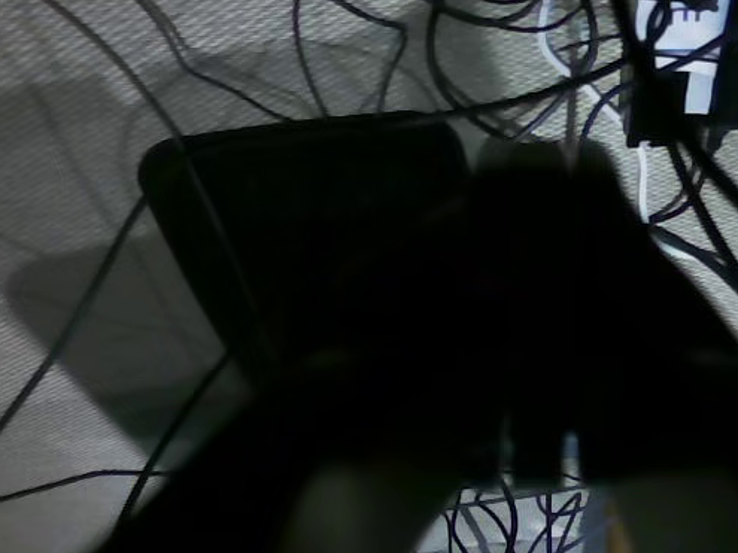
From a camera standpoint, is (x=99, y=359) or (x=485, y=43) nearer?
(x=485, y=43)

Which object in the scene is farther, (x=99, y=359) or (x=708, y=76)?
(x=99, y=359)

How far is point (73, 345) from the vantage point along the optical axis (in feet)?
3.463

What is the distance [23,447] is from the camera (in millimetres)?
1234

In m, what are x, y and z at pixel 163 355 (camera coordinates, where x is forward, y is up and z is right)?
(1.047, -0.093, -0.234)

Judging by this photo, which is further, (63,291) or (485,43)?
(63,291)

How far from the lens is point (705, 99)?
67.5cm

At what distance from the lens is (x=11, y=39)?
30.36 inches

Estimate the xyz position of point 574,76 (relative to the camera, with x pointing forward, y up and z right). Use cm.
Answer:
(71.7, 18.3, 18.9)

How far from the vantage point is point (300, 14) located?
0.721 m

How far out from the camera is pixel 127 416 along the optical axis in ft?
3.772

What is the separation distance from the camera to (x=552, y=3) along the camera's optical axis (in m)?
0.670

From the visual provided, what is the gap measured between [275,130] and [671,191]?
394 mm

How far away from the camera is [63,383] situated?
1115mm

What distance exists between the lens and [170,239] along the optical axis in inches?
35.34

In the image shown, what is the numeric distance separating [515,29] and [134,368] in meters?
0.642

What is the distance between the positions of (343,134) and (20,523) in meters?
0.897

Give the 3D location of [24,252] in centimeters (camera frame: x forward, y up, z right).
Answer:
(95.7, 2.7, -35.3)

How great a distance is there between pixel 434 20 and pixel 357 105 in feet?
0.385

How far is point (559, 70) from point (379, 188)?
0.680 feet

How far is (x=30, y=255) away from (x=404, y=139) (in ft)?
1.461
